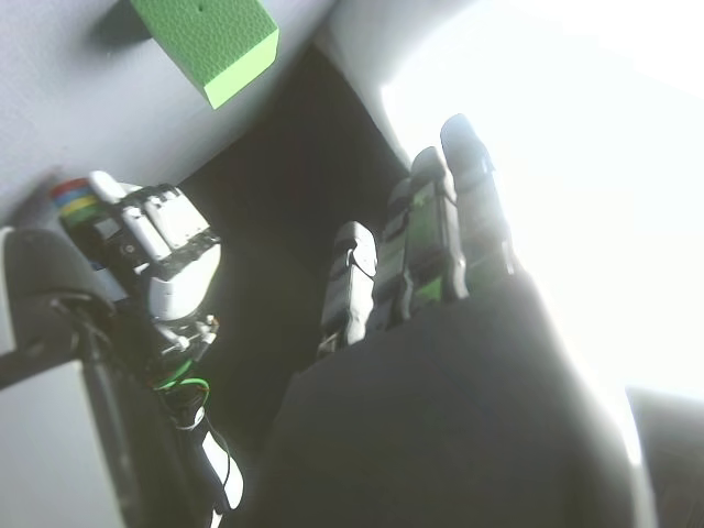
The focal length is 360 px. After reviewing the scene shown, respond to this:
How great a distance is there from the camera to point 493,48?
42.0cm

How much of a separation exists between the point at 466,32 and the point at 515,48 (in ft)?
0.198

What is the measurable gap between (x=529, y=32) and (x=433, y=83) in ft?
0.448

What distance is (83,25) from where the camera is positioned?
0.195 meters

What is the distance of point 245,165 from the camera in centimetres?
87.9

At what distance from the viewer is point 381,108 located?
579 mm

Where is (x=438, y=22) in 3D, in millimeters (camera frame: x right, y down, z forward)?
(74, -309, 431)

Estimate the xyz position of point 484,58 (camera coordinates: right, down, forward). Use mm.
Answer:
(129, -266, 432)

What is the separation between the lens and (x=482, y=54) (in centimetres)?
43.1

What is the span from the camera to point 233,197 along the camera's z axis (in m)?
0.887

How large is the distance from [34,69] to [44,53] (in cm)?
1.3

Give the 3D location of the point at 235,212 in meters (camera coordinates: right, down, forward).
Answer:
(-0.345, -0.167, 0.889)

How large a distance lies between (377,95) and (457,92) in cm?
13.9

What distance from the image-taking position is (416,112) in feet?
1.791

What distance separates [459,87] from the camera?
47.6 cm

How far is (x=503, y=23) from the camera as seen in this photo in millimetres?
395

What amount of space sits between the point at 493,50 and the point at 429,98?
111 mm
